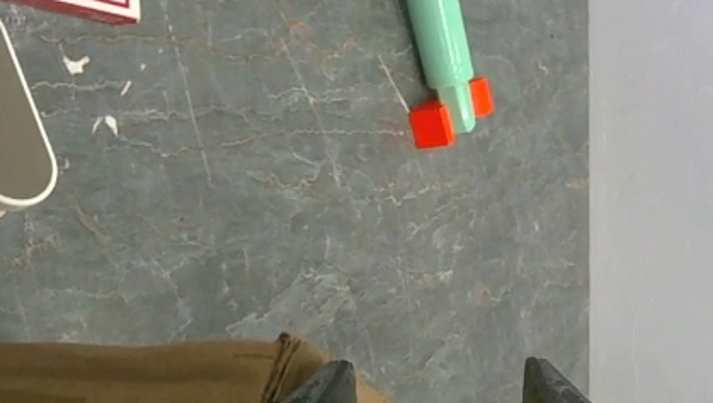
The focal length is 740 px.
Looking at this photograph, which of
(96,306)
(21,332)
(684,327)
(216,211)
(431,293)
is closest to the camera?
(21,332)

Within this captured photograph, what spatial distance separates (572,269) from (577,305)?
0.040 m

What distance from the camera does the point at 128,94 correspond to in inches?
12.53

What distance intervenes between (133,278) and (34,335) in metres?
0.047

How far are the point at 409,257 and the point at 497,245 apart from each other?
5.23 inches

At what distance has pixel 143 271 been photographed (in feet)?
1.035

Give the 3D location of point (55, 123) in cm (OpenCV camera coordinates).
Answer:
(-11.0, -2.8, 29.1)

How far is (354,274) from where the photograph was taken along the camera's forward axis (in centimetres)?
43.1

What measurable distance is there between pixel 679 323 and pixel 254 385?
0.704 metres

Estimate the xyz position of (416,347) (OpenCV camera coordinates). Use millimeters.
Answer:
(40, 97, 481)

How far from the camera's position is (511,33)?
24.99 inches

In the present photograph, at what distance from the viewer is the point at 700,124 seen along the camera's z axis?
29.48 inches

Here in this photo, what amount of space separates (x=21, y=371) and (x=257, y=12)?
0.798 ft

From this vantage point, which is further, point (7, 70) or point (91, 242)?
point (91, 242)

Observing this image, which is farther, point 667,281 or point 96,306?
point 667,281

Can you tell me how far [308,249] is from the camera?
0.401m

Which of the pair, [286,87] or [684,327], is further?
[684,327]

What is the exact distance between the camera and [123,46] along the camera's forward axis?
319 millimetres

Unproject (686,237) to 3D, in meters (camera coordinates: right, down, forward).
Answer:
(0.349, 0.036, 0.743)

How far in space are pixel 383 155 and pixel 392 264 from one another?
68 mm

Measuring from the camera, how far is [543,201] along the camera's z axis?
674 mm

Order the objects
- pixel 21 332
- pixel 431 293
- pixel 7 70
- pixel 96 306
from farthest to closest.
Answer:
pixel 431 293, pixel 96 306, pixel 21 332, pixel 7 70

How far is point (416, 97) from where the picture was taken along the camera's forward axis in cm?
50.1
